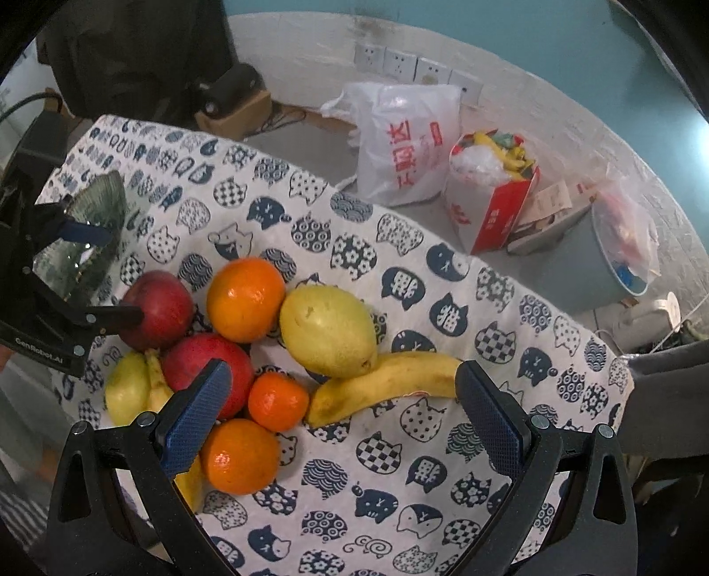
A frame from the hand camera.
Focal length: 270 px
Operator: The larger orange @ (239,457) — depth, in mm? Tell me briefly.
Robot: The distance from the camera to the larger orange @ (239,457) is 151 mm.
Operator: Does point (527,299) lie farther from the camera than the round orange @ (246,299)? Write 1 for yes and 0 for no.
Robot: 1
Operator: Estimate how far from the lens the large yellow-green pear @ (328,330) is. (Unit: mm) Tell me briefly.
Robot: The large yellow-green pear @ (328,330) lies at roughly 175 mm from the camera.
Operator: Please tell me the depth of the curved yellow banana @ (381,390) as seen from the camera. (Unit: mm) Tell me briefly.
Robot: The curved yellow banana @ (381,390) appears at a camera distance of 190 mm.
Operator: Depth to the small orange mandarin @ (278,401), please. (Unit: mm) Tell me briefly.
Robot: The small orange mandarin @ (278,401) sits 181 mm from the camera.
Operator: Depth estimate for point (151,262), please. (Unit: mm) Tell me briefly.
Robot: Point (151,262) sits 238 mm from the camera.
